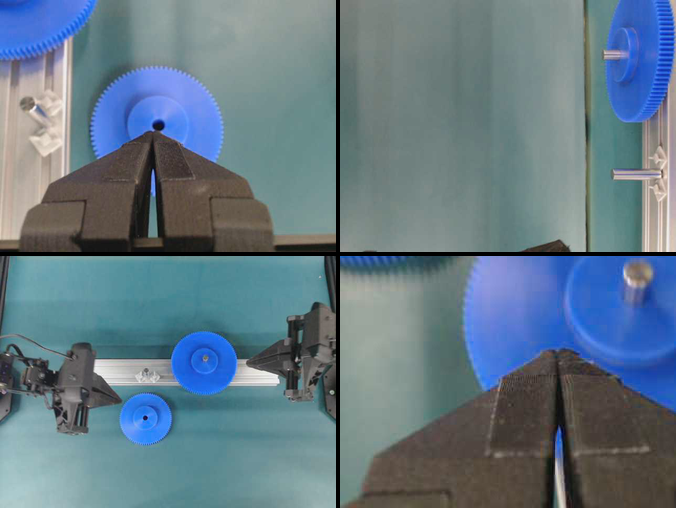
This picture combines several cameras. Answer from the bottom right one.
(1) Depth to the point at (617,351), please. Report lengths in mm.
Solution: 264 mm
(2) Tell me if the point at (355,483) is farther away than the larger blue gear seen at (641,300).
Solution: yep
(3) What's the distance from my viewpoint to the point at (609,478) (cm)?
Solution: 8.8 cm
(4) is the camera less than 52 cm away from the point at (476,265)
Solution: yep
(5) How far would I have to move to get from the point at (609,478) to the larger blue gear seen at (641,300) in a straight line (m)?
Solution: 0.185 m
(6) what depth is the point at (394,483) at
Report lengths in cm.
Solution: 8.9 cm
